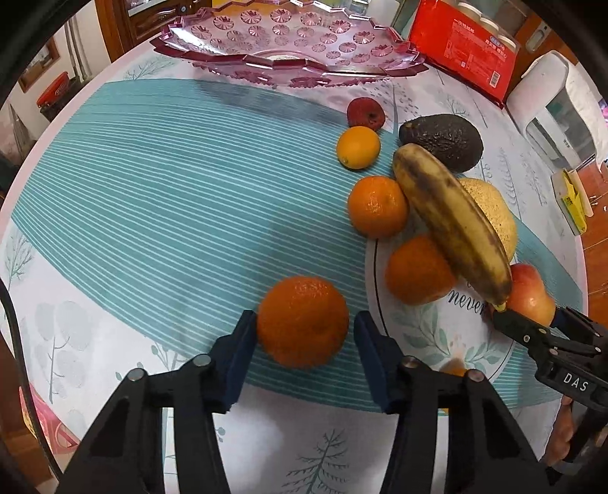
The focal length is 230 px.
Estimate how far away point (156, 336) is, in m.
0.11
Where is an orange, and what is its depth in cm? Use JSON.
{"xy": [303, 314], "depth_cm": 9.6}
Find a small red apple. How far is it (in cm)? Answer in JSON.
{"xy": [364, 112], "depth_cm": 15.8}
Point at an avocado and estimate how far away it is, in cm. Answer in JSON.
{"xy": [450, 138], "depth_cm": 14.3}
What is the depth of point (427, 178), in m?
0.10
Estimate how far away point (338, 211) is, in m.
0.15
